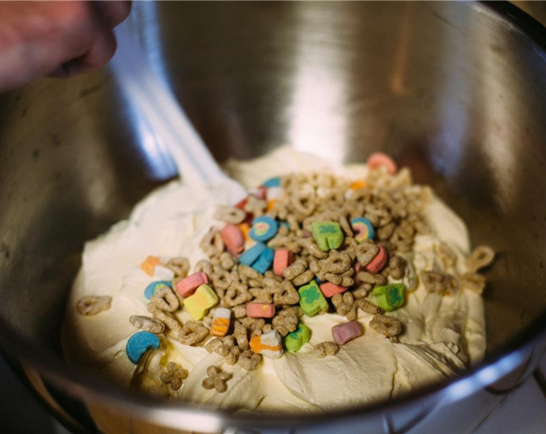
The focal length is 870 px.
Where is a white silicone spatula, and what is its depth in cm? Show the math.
Pixel: (165, 116)
Edge pixels: (116, 29), (241, 196)
Size in pixels = sqrt((241 - 116)^2 + (196 - 29)^2) = 209 px
Actual size ≈ 9.9 cm
Distance from the camera = focal length * actual size / size in pixels = 870 * 9.9 / 209 = 41.2 cm
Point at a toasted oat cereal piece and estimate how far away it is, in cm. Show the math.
Pixel: (439, 283)
Edge pixels: (421, 277), (457, 288)
Size in pixels = sqrt((457 - 421)^2 + (288 - 277)^2) = 38 px
Actual size ≈ 1.7 cm
Distance from the camera = focal length * actual size / size in pixels = 870 * 1.7 / 38 = 38.9 cm
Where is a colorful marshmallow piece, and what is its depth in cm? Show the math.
Pixel: (312, 299)
Edge pixels: (306, 284), (317, 312)
Size in pixels = sqrt((317 - 306)^2 + (312 - 284)^2) = 30 px
Actual size ≈ 1.3 cm
Distance from the camera = focal length * actual size / size in pixels = 870 * 1.3 / 30 = 37.7 cm
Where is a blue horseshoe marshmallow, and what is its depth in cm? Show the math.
Pixel: (140, 345)
Edge pixels: (127, 355), (154, 334)
Size in pixels = sqrt((154 - 127)^2 + (355 - 334)^2) = 34 px
Actual size ≈ 1.4 cm
Distance from the camera = focal length * actual size / size in pixels = 870 * 1.4 / 34 = 35.8 cm
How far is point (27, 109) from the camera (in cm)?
37.7
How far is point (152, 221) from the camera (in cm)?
41.7
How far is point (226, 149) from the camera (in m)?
0.456
